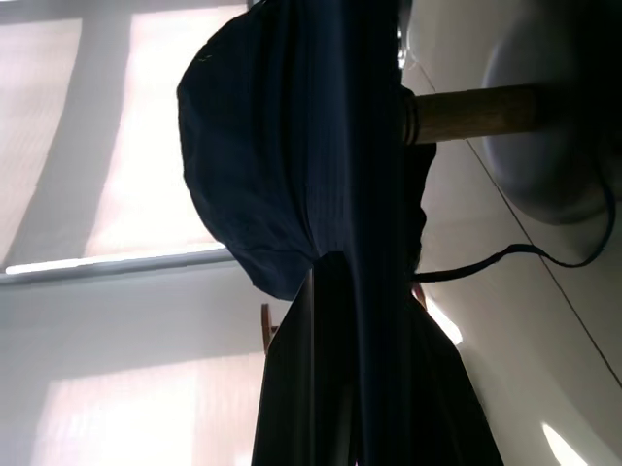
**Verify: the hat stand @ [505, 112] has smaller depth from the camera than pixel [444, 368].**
No.

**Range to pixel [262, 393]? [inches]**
2.6 in, roughly.

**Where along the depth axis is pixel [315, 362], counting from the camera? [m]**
0.063 m.

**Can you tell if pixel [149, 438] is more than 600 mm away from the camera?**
Yes.

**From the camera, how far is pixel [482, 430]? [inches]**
It's about 2.4 in away.

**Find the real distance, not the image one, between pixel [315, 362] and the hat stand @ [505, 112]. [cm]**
I get 22.2 cm.

